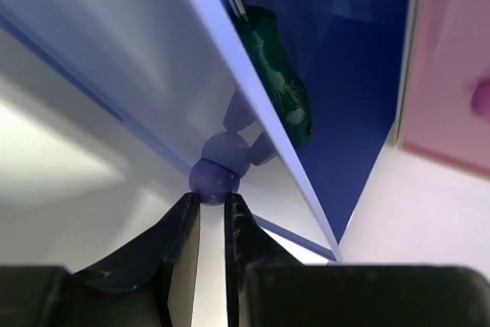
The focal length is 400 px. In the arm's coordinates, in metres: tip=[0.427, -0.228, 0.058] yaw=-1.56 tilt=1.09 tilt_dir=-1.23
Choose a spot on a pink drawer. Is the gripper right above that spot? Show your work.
Pink drawer: pixel (482, 102)
Where the gripper would land: (130, 170)
Error right in the picture: about 0.071 m
Error up in the picture: about 0.028 m
Picture right, in the arm's axes = (cos(yaw), sin(yaw)) = (cos(-1.56), sin(-1.56)) = (0.011, -1.000)
Picture up, in the arm's axes = (-sin(yaw), cos(yaw)) = (1.000, 0.011)
Move = error right * picture right + error up * picture up = 0.071 * (0.011, -1.000) + 0.028 * (1.000, 0.011) = (0.029, -0.071) m
Goal = tip + move = (0.427, -0.228) + (0.029, -0.071) = (0.456, -0.299) m
Length of the move = sqrt(0.029^2 + (-0.071)^2) = 0.077 m
Lined up (within 0.02 m)? 0.077 >= 0.02, so no
